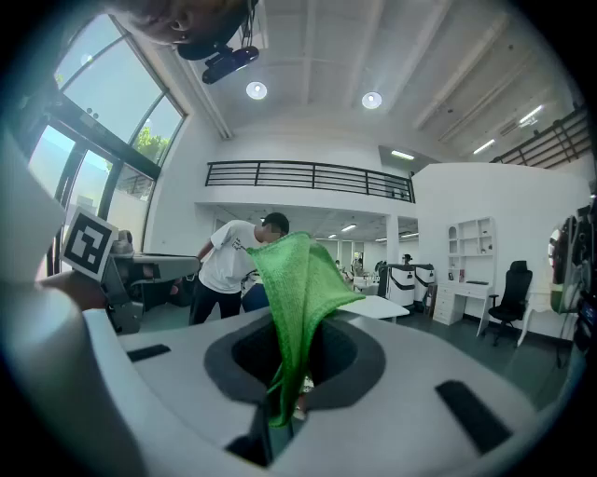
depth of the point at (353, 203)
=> The point at (353, 203) sits 3252 millimeters from the camera.
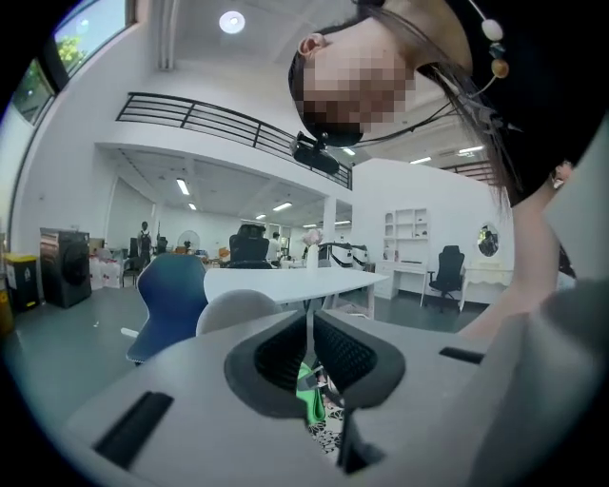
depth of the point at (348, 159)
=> The point at (348, 159) sits 5985 millimeters from the camera.
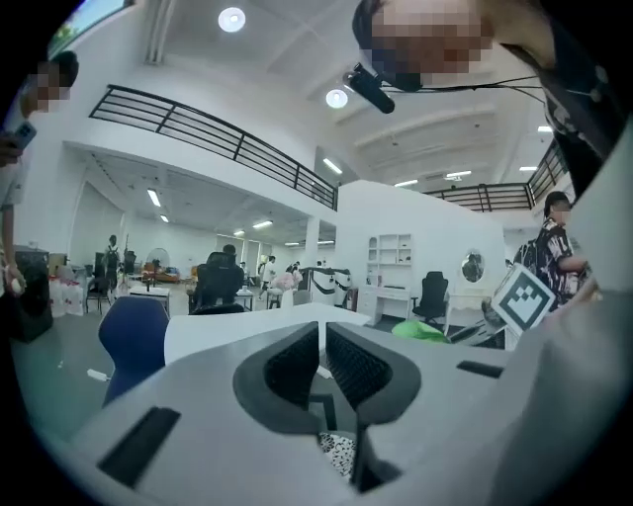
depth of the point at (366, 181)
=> The point at (366, 181) sits 3727 millimeters from the camera.
